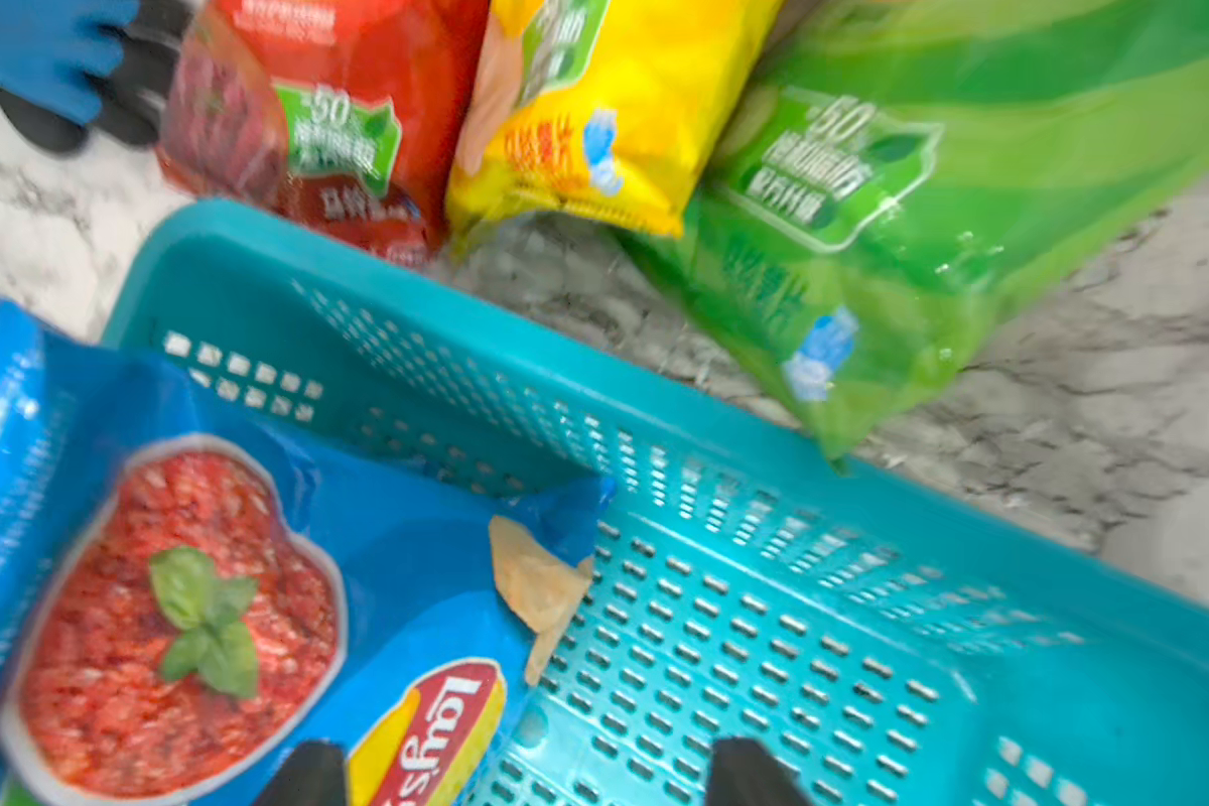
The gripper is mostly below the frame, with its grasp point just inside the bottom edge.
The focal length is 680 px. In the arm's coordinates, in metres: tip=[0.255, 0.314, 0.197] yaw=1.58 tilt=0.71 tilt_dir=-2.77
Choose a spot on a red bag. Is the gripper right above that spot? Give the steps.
Red bag: pixel (325, 71)
Going straight down, the gripper lands at: (643, 630)
Gap right in the picture: about -0.111 m
Gap up in the picture: about 0.201 m
Picture right, in the arm's axes = (cos(yaw), sin(yaw)) = (cos(1.58), sin(1.58)) = (-0.009, 1.000)
Picture up, in the arm's axes = (-sin(yaw), cos(yaw)) = (-1.000, -0.009)
Move = gap right * picture right + gap up * picture up = -0.111 * (-0.009, 1.000) + 0.201 * (-1.000, -0.009) = (-0.200, -0.113) m
Goal = tip + move = (0.255, 0.314) + (-0.200, -0.113) = (0.055, 0.201) m
Length of the move = sqrt((-0.200)^2 + (-0.113)^2) = 0.230 m
Lined up (within 0.02 m)? 0.230 >= 0.02, so no
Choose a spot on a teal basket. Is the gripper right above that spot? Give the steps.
Teal basket: pixel (1111, 789)
Going straight down, the gripper lands at: (643, 630)
Gap right in the picture: about 0.125 m
Gap up in the picture: about -0.026 m
Picture right, in the arm's axes = (cos(yaw), sin(yaw)) = (cos(1.58), sin(1.58)) = (-0.009, 1.000)
Picture up, in the arm's axes = (-sin(yaw), cos(yaw)) = (-1.000, -0.009)
Move = gap right * picture right + gap up * picture up = 0.125 * (-0.009, 1.000) + (-0.026) * (-1.000, -0.009) = (0.025, 0.125) m
Goal = tip + move = (0.255, 0.314) + (0.025, 0.125) = (0.280, 0.439) m
Length of the move = sqrt(0.025^2 + 0.125^2) = 0.127 m
Lined up (within 0.02 m)? 0.127 >= 0.02, so no
